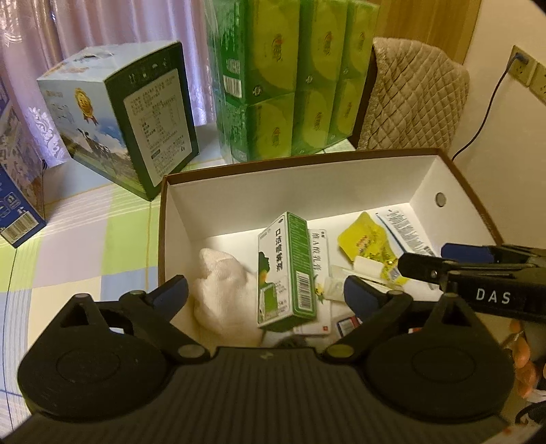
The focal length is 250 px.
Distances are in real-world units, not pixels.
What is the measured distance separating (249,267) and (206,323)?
0.089 meters

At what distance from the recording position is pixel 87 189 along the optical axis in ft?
1.175

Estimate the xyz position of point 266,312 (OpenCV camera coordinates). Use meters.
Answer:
(-0.002, 0.087, 0.228)

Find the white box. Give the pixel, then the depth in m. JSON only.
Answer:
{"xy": [290, 191], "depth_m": 0.274}

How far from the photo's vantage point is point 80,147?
333 millimetres

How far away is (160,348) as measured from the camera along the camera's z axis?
0.201ft

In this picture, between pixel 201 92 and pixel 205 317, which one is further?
pixel 201 92

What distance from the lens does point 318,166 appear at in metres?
0.254

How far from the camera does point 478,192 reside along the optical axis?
0.584 metres

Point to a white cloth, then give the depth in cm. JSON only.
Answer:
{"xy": [225, 293], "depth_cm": 22.9}

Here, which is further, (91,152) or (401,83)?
(401,83)

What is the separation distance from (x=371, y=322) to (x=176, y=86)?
331mm

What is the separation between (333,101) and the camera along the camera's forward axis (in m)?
0.359

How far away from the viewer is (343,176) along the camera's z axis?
275mm

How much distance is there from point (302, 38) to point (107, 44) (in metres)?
1.016

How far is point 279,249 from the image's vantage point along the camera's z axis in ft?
0.824

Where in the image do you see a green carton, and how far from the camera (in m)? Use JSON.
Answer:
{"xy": [288, 269], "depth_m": 0.228}

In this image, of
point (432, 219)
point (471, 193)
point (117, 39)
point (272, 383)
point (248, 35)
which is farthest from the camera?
point (117, 39)

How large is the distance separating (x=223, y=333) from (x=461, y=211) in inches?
12.36

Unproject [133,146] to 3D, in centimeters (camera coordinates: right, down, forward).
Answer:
(-16.3, -8.8, 26.9)
